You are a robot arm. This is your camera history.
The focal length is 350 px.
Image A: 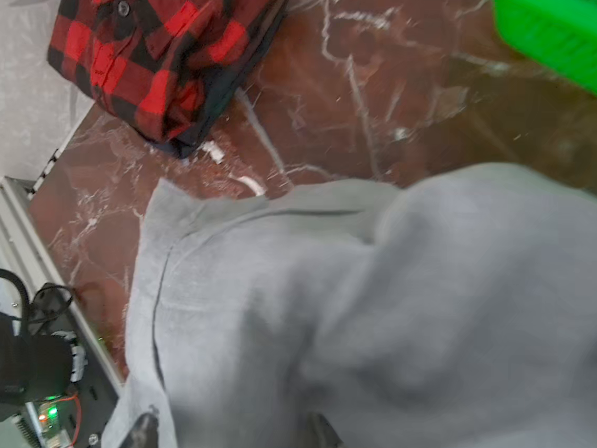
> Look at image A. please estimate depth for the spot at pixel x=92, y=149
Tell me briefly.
Around 0.436 m.
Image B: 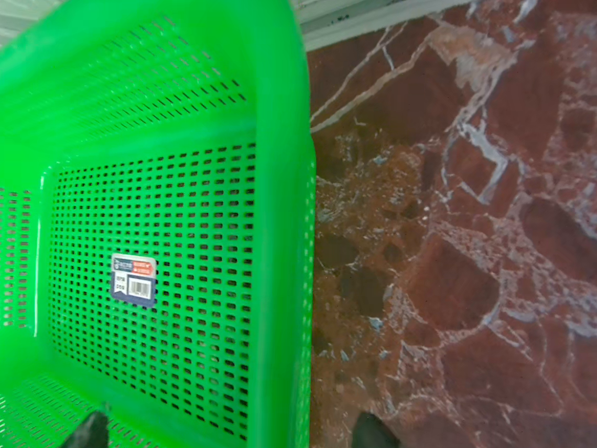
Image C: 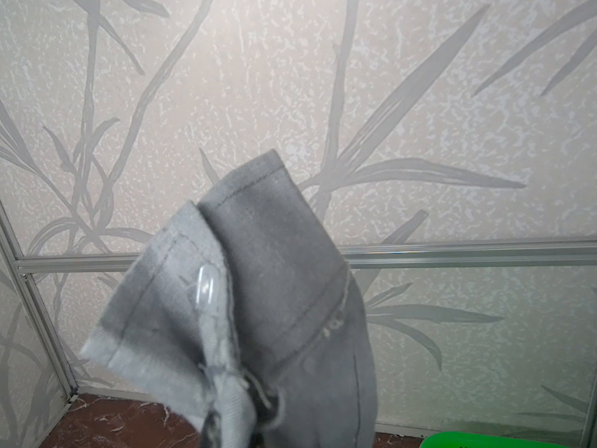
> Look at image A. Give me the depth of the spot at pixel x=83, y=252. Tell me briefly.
0.400 m.
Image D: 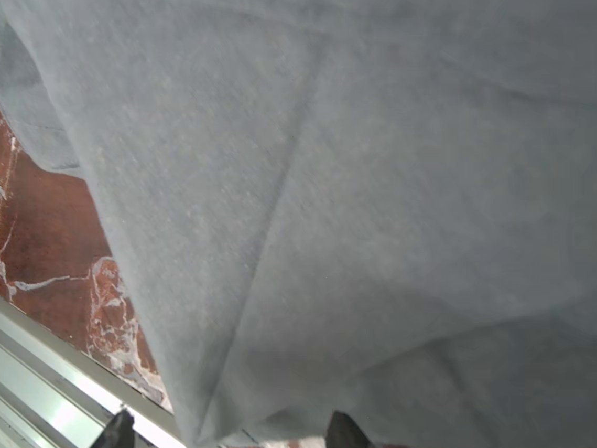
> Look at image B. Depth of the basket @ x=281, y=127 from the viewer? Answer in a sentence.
It's roughly 0.103 m from the lens.
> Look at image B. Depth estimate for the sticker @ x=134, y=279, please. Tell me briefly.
Approximately 0.262 m.
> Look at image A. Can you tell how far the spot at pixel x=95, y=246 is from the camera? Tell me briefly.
Approximately 0.397 m.
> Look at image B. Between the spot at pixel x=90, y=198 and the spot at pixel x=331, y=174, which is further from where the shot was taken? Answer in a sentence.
The spot at pixel x=90, y=198 is deeper.
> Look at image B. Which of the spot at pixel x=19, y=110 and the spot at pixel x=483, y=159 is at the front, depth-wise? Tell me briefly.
The spot at pixel x=483, y=159, it seems.
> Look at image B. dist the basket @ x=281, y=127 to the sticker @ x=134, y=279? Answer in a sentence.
They're about 0.213 m apart.
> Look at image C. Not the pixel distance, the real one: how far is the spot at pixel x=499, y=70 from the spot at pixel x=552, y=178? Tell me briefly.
Close to 0.170 m.
